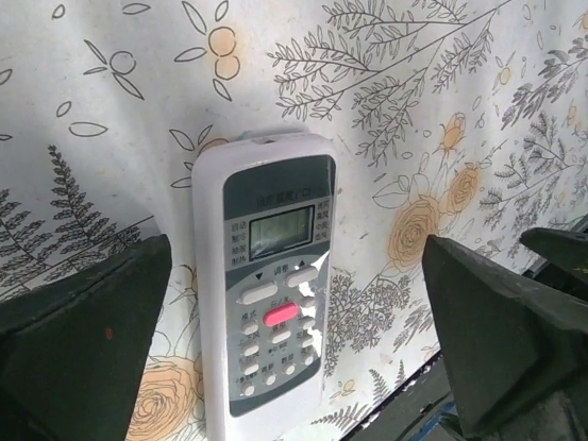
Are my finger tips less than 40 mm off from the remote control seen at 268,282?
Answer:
Yes.
